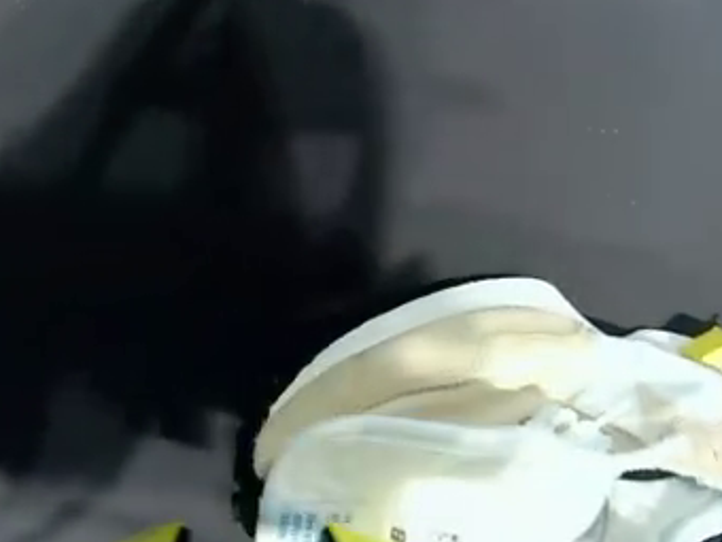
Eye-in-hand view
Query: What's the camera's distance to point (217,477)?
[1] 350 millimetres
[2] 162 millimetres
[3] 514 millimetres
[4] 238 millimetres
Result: [2]
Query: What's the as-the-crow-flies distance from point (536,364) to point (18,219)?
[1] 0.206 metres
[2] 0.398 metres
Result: [1]
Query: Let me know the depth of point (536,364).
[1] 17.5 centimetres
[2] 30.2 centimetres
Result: [1]
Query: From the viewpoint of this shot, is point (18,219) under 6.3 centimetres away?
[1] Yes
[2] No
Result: [2]
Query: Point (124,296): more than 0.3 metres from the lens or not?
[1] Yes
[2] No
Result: [2]
